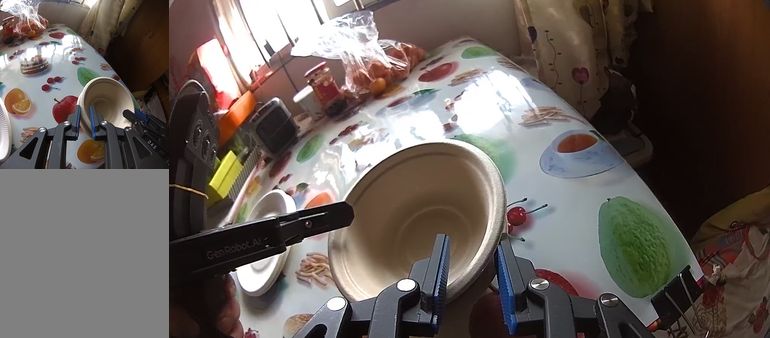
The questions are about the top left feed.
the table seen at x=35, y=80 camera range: 18.6 centimeters
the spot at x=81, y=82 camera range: 24.1 centimeters
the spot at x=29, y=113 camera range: 13.8 centimeters
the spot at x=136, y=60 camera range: 73.4 centimeters
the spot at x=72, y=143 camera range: 13.8 centimeters
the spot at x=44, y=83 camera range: 19.3 centimeters
